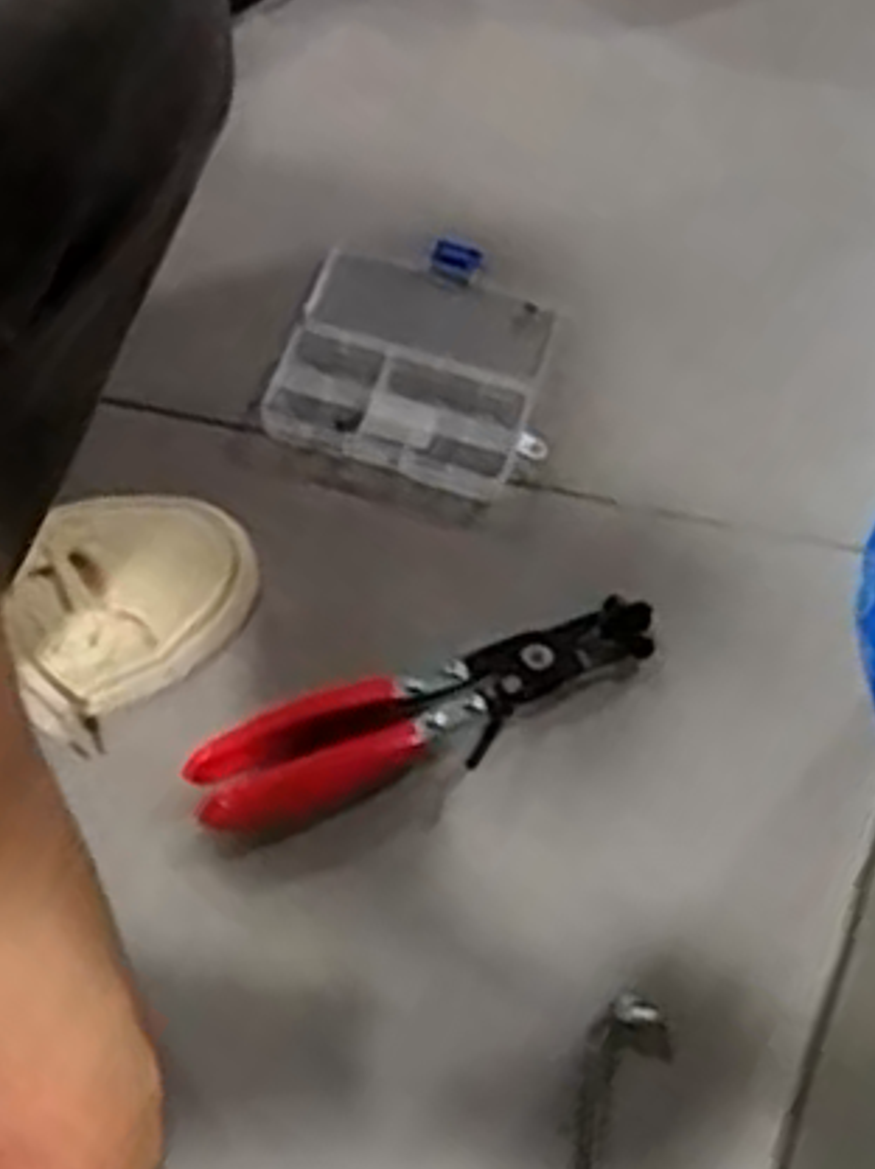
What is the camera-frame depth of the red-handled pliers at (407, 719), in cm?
71.5
